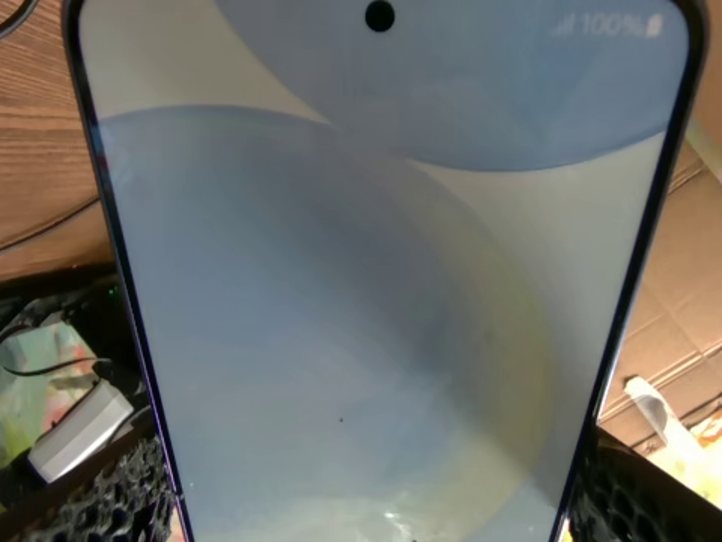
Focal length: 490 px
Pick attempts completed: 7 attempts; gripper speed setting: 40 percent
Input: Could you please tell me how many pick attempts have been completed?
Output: 7 attempts.
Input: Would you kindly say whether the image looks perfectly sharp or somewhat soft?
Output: Somewhat soft.
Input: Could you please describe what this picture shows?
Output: A smartphone with a pale blue and grey screen fills most of the view, with wood grain, cables and black textured gripper parts around its edges.
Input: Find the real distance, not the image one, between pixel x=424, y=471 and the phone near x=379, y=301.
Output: 1.5 in
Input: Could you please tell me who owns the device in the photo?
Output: I can't tell from the photo.
